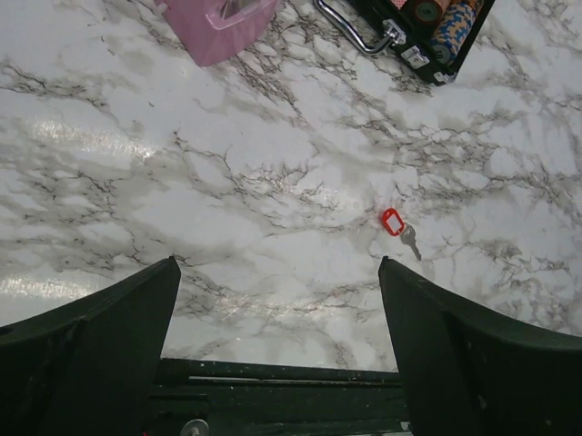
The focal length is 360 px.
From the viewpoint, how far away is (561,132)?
60.4 cm

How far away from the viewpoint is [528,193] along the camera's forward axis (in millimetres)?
577

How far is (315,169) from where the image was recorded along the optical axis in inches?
16.21

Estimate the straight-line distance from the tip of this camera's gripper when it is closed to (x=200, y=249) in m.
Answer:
0.232

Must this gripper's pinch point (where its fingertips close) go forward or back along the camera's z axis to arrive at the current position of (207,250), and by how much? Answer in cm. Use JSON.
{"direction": "forward", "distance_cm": 21.8}

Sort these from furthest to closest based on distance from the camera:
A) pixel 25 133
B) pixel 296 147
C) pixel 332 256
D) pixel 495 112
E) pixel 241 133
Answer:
pixel 495 112
pixel 332 256
pixel 296 147
pixel 241 133
pixel 25 133

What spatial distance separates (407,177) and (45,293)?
420 millimetres

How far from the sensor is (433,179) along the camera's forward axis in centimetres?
48.8

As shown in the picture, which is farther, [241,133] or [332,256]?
[332,256]

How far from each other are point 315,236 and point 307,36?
0.742 feet

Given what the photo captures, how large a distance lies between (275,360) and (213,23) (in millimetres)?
345

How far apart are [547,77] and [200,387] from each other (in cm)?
69.3

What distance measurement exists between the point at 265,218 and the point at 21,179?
22.2 cm

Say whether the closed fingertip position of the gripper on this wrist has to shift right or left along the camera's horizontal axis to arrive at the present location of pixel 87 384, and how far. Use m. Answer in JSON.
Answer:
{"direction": "left", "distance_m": 0.043}

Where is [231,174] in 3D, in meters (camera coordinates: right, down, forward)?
(-0.065, -0.050, 0.372)

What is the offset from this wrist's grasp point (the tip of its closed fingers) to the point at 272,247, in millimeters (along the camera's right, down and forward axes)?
(-17, 9, 247)

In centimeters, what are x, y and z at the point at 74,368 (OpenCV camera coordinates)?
(-4.9, 3.3, 7.9)

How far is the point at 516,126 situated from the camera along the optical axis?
55.5cm

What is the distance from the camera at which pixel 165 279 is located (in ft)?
0.437

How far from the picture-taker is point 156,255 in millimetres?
346

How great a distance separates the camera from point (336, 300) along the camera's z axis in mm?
436

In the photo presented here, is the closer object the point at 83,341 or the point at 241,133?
the point at 83,341

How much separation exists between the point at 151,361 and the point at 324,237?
1.032 ft

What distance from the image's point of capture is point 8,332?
7.4 cm

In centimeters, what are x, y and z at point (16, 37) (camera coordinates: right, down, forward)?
(-22.7, -15.2, 29.0)

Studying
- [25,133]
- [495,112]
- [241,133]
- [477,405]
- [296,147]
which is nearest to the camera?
[477,405]

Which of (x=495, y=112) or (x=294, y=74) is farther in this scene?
(x=495, y=112)
